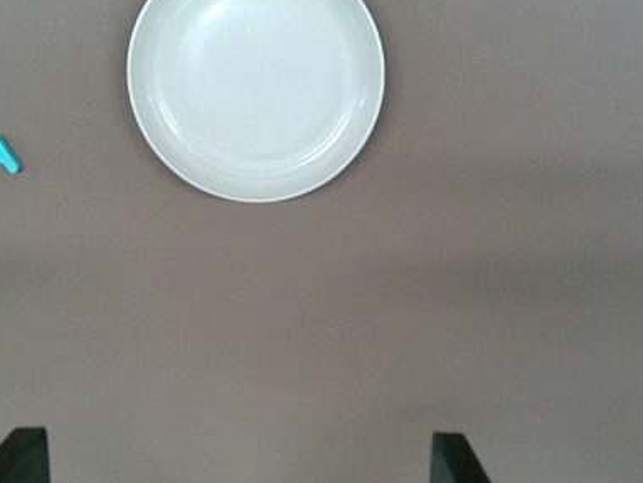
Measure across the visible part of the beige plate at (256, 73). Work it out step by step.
Actual span ≈ 19.9 cm
Edge pixels: (127, 73), (384, 73)
Span in the image = 384 − 127 = 257 px
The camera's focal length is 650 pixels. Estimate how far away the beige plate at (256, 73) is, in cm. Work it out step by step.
Distance = focal length × actual span ÷ span in the image = 650 × 19.9 ÷ 257 = 50.3 cm
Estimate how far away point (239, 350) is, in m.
0.593
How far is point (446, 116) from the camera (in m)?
0.535
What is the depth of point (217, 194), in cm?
53.2
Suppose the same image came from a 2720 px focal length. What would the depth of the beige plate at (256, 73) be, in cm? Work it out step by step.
Distance = focal length × actual span ÷ span in the image = 2720 × 19.9 ÷ 257 = 210.6 cm
